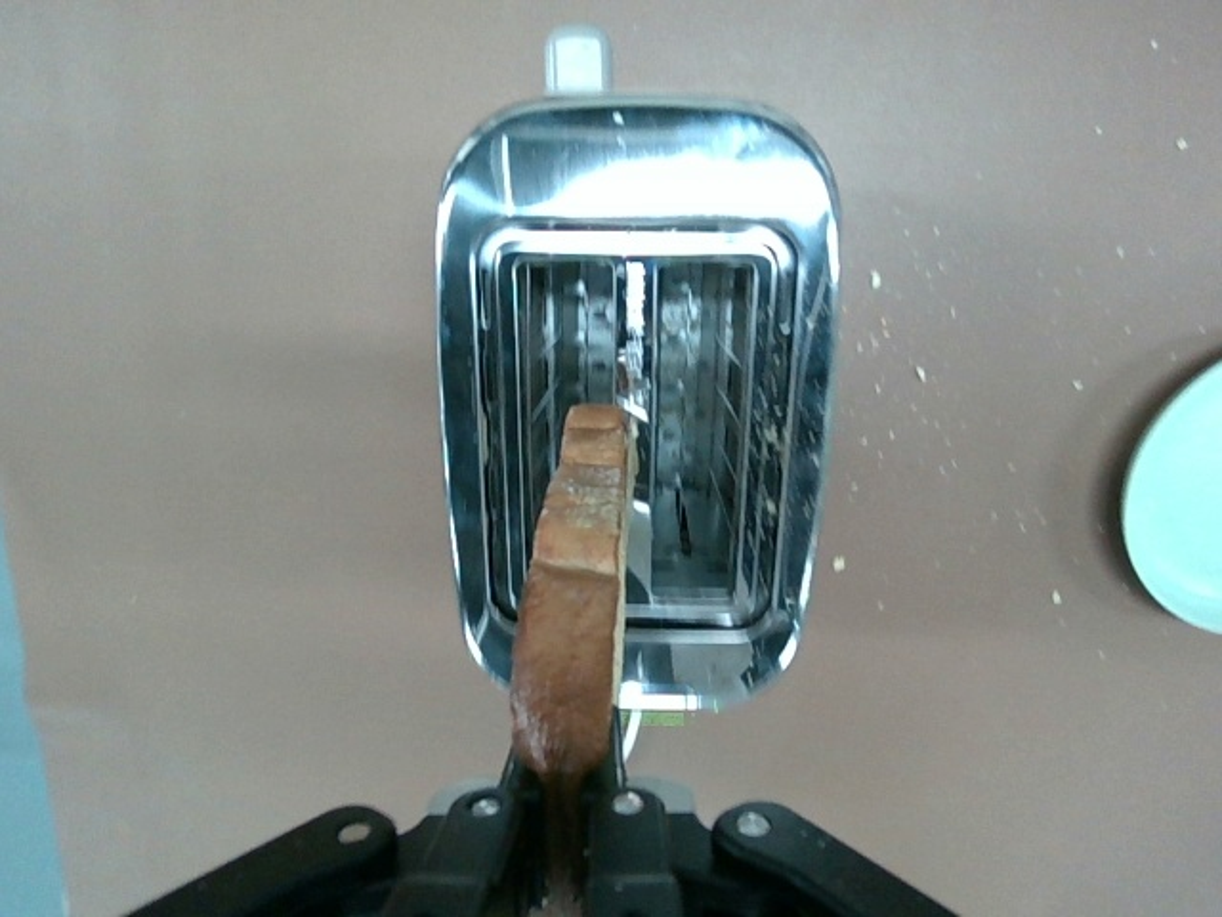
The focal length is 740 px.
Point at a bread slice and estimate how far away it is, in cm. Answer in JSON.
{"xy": [573, 581], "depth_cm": 13.2}
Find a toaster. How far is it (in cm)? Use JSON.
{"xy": [638, 390], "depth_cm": 28.0}
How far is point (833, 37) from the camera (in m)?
0.404
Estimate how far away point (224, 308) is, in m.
0.456
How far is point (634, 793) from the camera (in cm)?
12.0
